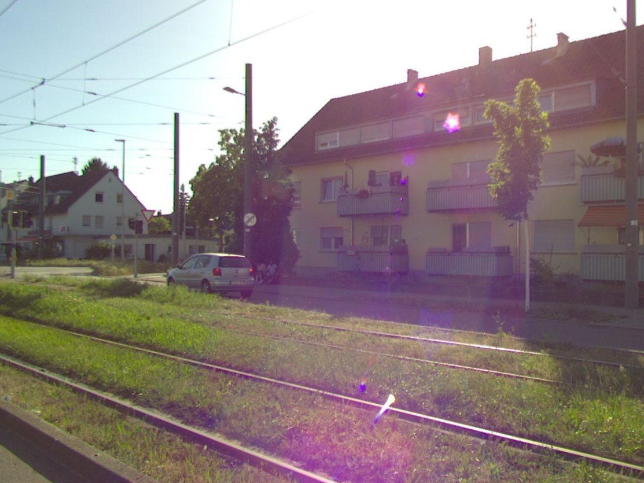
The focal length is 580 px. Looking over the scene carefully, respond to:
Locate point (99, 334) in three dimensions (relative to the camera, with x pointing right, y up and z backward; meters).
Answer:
(-3.67, -1.51, -10.14)

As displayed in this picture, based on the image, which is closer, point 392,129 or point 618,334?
point 618,334

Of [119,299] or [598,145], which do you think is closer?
[119,299]

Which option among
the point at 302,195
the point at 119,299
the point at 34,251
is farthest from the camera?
the point at 34,251

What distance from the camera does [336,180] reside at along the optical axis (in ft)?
106

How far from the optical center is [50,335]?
979cm

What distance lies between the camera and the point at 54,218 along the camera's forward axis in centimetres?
7139

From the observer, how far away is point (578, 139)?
2206cm

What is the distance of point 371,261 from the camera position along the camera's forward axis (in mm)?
28127

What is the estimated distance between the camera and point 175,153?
37846 mm

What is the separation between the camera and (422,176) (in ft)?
91.1

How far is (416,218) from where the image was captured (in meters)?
28.0

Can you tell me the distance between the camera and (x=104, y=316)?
1204cm

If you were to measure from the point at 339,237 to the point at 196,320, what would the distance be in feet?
66.9

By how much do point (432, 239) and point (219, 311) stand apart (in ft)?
49.4

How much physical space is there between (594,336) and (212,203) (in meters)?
49.6

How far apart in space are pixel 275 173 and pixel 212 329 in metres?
21.1

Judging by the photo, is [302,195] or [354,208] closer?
[354,208]

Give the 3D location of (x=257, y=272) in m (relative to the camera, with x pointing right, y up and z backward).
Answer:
(-1.99, -0.94, -18.56)

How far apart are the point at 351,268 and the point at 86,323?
61.8ft

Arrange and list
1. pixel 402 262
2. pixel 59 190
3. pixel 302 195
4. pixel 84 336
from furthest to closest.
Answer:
pixel 59 190, pixel 302 195, pixel 402 262, pixel 84 336

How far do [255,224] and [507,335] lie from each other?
18.0 m

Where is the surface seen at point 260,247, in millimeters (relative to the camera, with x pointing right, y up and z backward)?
(-3039, -311, -29544)
